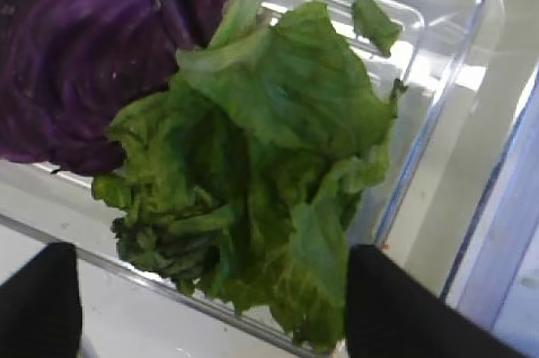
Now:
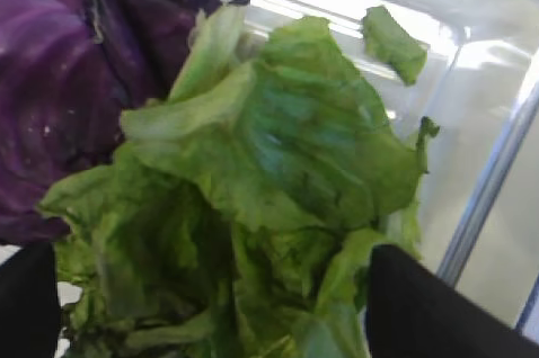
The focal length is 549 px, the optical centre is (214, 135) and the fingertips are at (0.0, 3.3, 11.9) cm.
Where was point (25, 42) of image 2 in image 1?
[104, 6]
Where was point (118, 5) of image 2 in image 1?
out of view
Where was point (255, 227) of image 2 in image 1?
[267, 141]
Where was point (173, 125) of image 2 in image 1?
[211, 63]
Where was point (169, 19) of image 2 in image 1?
out of view
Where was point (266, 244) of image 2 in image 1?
[274, 172]
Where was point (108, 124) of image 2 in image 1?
[160, 71]
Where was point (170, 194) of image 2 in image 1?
[206, 118]
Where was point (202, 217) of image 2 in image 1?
[227, 141]
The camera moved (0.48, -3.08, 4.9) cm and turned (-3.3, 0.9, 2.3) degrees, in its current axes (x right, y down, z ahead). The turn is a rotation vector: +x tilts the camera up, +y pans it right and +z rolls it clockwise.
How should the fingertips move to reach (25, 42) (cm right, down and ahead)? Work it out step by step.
Match in image 1: (104, 6)
Lens distortion: small
With the camera's turn undone = (104, 6) rotated by (3.3, -0.9, -2.3) degrees = (87, -24)
Parallax in y = -24 - 42 = -66 px
Pixels from centre = -24 - 135 = -159 px
Depth = (focal length * move down - pixels from centre * move ahead) / parallax = (549 * (-3.08) - (-159) * 4.9) / (-66) = (-1690.92 - (-779.1)) / (-66) = -911.82 / (-66) = 13.8 cm
Right of the camera = (x - centre x) * depth / focal length = (25 - 214) * 13.8 / 549 = -4.8 cm
Down from the camera = (y - centre y) * depth / focal length = (42 - 135) * 13.8 / 549 = -2.3 cm
Offset = (right, down, depth) - fingertips = (-4.8, -2.3, 13.8) - (0.0, 3.3, 11.9) = (-4.8, -5.6, 1.9) cm
Between the fingers? no
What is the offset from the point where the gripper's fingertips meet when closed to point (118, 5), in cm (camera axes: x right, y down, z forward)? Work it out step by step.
Match in image 1: out of view, so can't triangulate
Estimated depth ≈ 14.8 cm
Right of the camera = (x - centre x) * depth / focal length = (118 - 214) * 14.8 / 549 = -2.6 cm
Down from the camera = (y - centre y) * depth / focal length = (5 - 135) * 14.8 / 549 = -3.5 cm
Offset = (right, down, depth) - fingertips = (-2.6, -3.5, 14.8) - (0.0, 3.3, 11.9) = (-2.6, -6.8, 2.9) cm
Between the fingers? no
